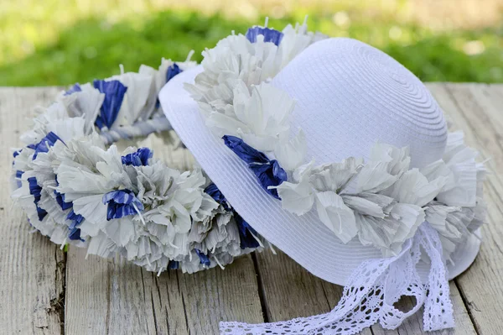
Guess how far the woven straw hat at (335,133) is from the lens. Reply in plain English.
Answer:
The estimated depth of the woven straw hat at (335,133) from the camera is 99.8 cm.
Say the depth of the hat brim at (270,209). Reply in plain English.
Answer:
In this image, the depth of the hat brim at (270,209) is roughly 98.8 cm.
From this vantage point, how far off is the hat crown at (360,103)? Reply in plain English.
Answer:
From where the picture was taken, the hat crown at (360,103) is about 100.5 cm away.
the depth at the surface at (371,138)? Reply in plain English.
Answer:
Along the camera's viewing axis, the surface at (371,138) is 99.8 cm out.
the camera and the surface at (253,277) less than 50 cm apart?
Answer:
no
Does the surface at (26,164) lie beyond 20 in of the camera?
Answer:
yes
